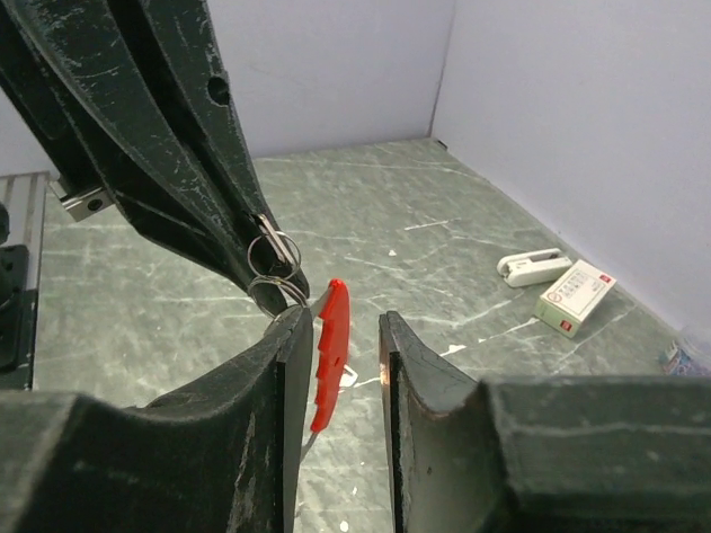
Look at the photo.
Please report the distance between the lens and the spot at (x=51, y=358).
17.7 inches

For this image, determine the depth of the spot at (x=465, y=180).
32.2 inches

how far away is the spot at (x=527, y=76) from the camera in this shot
27.9 inches

distance camera the spot at (x=485, y=415)
1.4 inches

